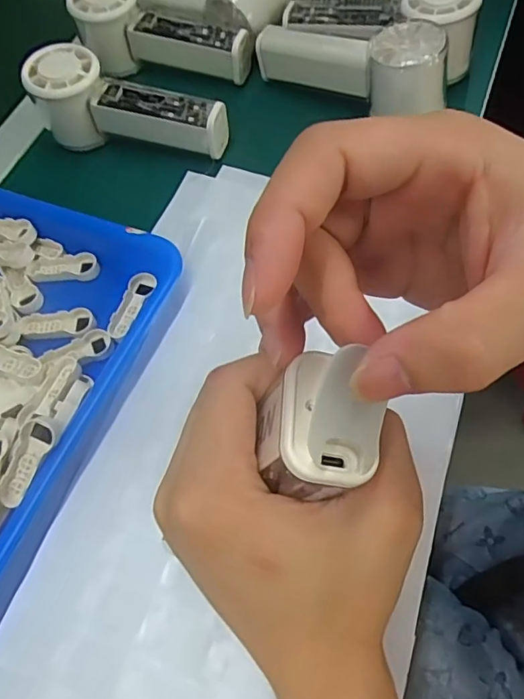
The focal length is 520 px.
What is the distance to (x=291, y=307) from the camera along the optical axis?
0.16 metres

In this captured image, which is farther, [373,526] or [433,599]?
[433,599]

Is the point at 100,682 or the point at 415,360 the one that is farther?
the point at 100,682

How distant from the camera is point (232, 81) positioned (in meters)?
0.45

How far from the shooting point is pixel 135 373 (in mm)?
333

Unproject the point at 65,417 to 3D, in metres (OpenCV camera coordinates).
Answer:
(-0.111, 0.039, 0.302)

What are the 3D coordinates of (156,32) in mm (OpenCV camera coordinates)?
(-88, -264, 434)

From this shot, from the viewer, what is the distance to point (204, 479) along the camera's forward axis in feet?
0.52

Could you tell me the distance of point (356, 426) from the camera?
5.69 inches

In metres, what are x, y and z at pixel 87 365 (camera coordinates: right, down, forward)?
(-0.109, 0.010, 0.333)

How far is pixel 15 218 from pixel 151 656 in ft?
0.99

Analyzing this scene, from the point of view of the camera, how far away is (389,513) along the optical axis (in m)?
0.15

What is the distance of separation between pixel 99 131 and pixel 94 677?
37.4 centimetres

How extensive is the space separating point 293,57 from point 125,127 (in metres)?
0.14

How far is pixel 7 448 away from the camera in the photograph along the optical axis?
0.972 ft

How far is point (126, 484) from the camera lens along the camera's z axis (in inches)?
11.73

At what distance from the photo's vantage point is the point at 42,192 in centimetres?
45.6

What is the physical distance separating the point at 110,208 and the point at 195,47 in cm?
15.3

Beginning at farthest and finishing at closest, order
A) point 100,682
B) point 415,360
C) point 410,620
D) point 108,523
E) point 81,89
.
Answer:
1. point 81,89
2. point 410,620
3. point 108,523
4. point 100,682
5. point 415,360

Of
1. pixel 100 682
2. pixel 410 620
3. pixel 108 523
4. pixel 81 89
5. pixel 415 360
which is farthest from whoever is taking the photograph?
pixel 81 89

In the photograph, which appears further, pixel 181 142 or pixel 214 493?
pixel 181 142

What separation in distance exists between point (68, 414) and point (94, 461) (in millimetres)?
31
